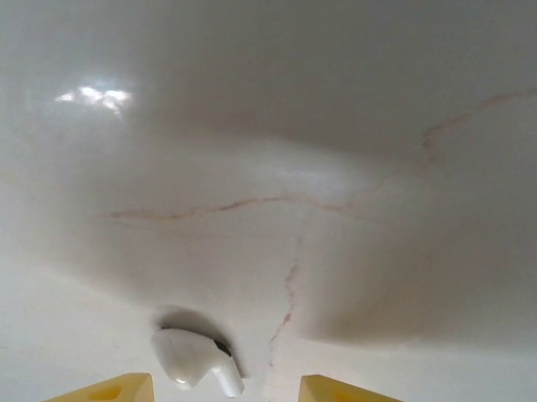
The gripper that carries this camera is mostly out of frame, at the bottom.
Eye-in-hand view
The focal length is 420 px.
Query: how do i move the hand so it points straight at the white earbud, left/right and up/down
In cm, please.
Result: Left 1 cm, then up 1 cm.
